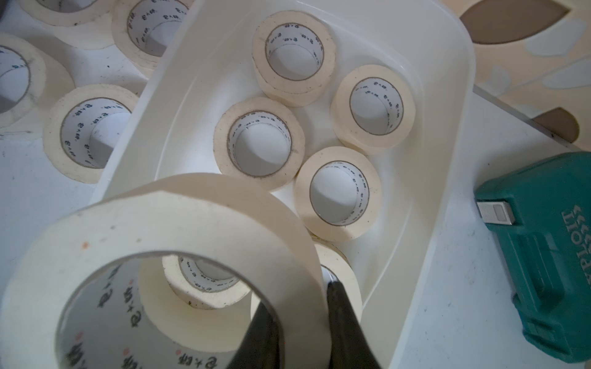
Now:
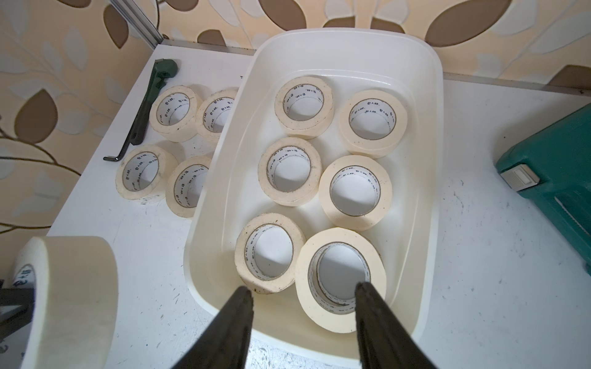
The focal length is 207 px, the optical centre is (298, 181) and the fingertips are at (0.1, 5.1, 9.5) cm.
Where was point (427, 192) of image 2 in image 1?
[423, 216]
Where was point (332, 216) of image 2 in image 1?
[307, 219]
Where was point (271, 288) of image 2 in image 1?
[214, 302]
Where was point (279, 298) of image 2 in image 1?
[221, 311]
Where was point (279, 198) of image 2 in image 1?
[240, 183]
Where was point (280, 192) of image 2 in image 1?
[243, 175]
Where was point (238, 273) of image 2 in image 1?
[167, 278]
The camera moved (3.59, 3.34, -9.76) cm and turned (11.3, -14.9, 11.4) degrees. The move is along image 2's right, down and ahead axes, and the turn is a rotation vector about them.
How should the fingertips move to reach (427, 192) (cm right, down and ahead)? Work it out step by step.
Match in image 1: (423, 216)
Lens distortion: small
Corrected for the turn = (423, 216) rotated by (-11.3, 14.9, -11.4) degrees = (533, 234)
Shift in x = 533 - 427 = 106 px
Pixels from centre = 533 - 298 = 235 px
Depth = (focal length · move right - pixels from centre · move ahead) / shift = (207 · 3.59 - 235 · (-9.76)) / 106 = (743.13 - (-2293.6)) / 106 = 3036.73 / 106 = 28.6 cm
Right of the camera = (x - centre x) · depth / focal length = (427 - 298) · 28.6 / 207 = 17.8 cm
Down from the camera = (y - centre y) · depth / focal length = (192 - 181) · 28.6 / 207 = 1.5 cm
From the fingertips = (right, down, depth) - fingertips = (17.8, 1.5, 28.6) - (0.1, 5.1, 9.5) = (17.7, -3.6, 19.1) cm
Between the fingers? no
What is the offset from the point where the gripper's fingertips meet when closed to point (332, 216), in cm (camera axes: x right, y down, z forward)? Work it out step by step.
Match in image 1: (307, 219)
Lens distortion: small
Corrected for the turn = (307, 219) rotated by (-11.3, 14.9, -11.4) degrees = (378, 258)
Shift in x = 378 - 332 = 46 px
Pixels from centre = 378 - 298 = 80 px
Depth = (focal length · move right - pixels from centre · move ahead) / shift = (207 · 3.59 - 80 · (-9.76)) / 46 = (743.13 - (-780.8)) / 46 = 1523.93 / 46 = 33.1 cm
Right of the camera ≈ 5.5 cm
Down from the camera ≈ 5.2 cm
From the fingertips = (right, down, depth) - fingertips = (5.5, 5.2, 33.1) - (0.1, 5.1, 9.5) = (5.4, 0.1, 23.6) cm
Between the fingers? no
